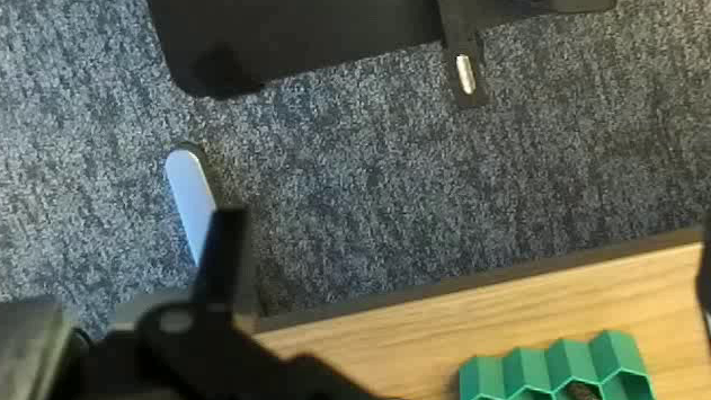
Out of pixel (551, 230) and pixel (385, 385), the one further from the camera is pixel (551, 230).
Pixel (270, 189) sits 1.36 metres from the camera.
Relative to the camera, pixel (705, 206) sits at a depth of 1.27 metres.
